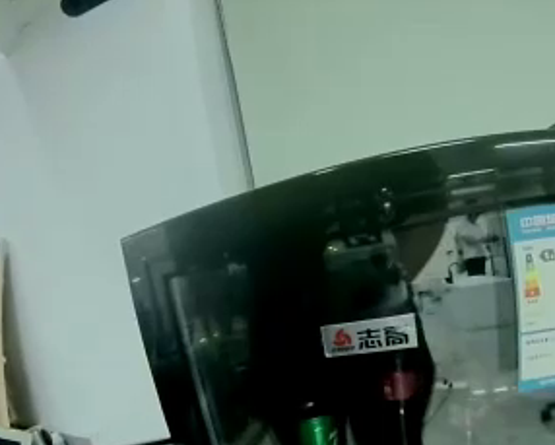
Q: What distance is the point at x=363, y=201 from the camera at in inches? A rough figure will do. Tell me briefly.
A: The point at x=363, y=201 sits 7 inches from the camera.
Q: What distance is the point at x=394, y=286 from the camera at in inches? A rough figure will do. Tell me briefly.
A: The point at x=394, y=286 sits 7 inches from the camera.
Q: What distance is the point at x=74, y=183 from the camera at in inches? A rough figure will do. Tell me briefly.
A: The point at x=74, y=183 sits 43 inches from the camera.
Q: What distance is the point at x=37, y=166 from the camera at in inches? A rough figure will do. Tell me briefly.
A: The point at x=37, y=166 sits 47 inches from the camera.
Q: What distance is the point at x=369, y=329 from the camera at in inches? A rough figure will do. Tell me briefly.
A: The point at x=369, y=329 sits 7 inches from the camera.
